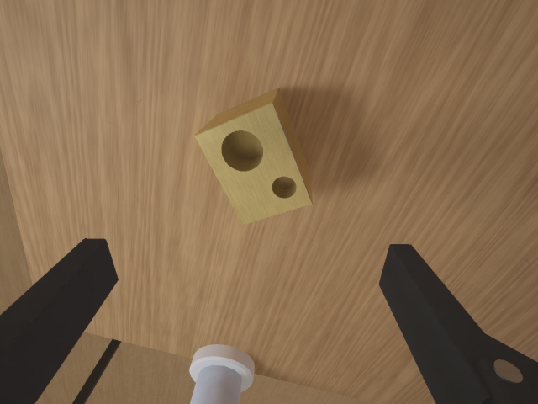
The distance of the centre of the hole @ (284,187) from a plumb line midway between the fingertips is 1.8 cm.
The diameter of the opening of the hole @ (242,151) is 2.7 cm.
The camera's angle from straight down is 30°.
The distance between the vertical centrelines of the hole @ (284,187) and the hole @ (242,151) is 3.6 cm.
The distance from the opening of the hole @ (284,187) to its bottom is 1.6 cm.
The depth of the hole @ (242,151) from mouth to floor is 2.3 cm.
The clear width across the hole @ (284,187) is 1.6 cm.
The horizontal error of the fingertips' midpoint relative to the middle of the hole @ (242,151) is 2.0 cm.
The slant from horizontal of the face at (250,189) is 0°.
